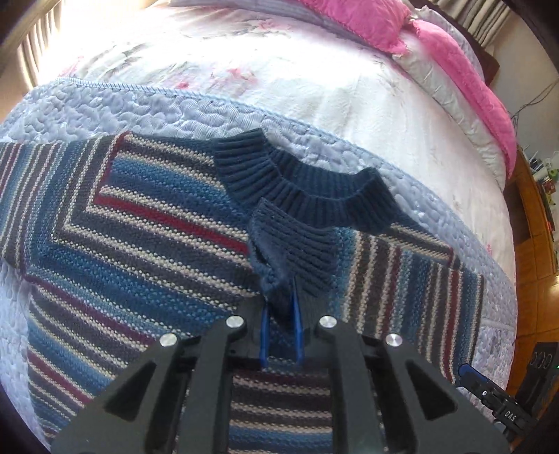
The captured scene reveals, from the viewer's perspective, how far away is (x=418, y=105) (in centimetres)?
34.6

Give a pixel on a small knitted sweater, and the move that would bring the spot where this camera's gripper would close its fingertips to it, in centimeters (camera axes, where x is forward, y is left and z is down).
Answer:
[147, 231], offset (2.4, 11.1, -3.3)

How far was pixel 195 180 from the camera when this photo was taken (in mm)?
177

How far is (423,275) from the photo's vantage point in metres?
0.192

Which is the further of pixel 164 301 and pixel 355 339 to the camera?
pixel 164 301

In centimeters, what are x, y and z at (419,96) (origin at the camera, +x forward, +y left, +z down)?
(36.7, -34.6, -33.1)

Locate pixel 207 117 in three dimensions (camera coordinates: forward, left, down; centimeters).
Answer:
(20.3, 8.0, -12.3)

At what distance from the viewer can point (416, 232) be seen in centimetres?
20.8

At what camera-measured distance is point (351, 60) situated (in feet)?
1.009

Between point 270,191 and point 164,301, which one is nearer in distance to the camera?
point 164,301

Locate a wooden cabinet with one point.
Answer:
[535,217]

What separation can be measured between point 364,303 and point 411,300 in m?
0.063

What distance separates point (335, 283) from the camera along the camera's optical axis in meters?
0.171

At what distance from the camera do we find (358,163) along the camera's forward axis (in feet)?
0.746

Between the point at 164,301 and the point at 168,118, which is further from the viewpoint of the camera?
the point at 168,118

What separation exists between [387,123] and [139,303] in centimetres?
38.4

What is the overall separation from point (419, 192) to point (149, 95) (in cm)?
37.9

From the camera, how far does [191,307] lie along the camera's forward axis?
14.7cm

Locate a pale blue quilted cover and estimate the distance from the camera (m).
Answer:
(175,108), 0.199 m

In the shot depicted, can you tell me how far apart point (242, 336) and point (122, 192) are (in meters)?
0.173

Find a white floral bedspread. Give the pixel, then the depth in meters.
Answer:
(280, 63), 0.246 meters
